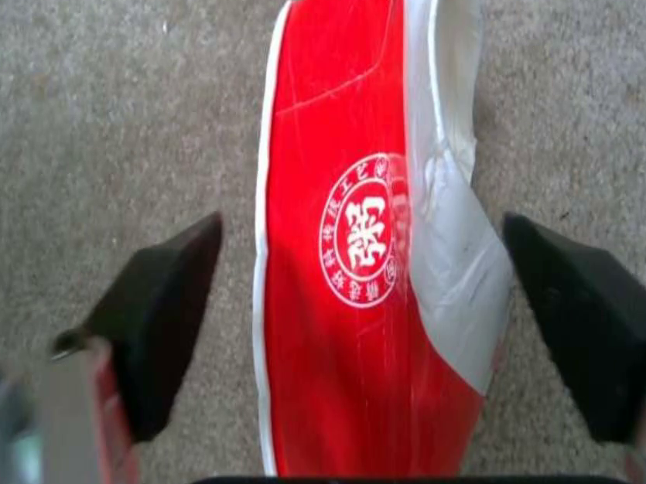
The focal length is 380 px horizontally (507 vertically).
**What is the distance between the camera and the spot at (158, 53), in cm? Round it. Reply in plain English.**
From the viewpoint of this photo, the spot at (158, 53) is 20 cm away.

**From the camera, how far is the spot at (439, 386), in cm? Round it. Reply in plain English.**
In this image, the depth of the spot at (439, 386) is roughly 11 cm.

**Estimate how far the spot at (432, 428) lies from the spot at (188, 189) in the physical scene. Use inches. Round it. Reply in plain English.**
The spot at (188, 189) and the spot at (432, 428) are 5 in apart.

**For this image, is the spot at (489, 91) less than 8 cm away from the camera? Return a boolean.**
false

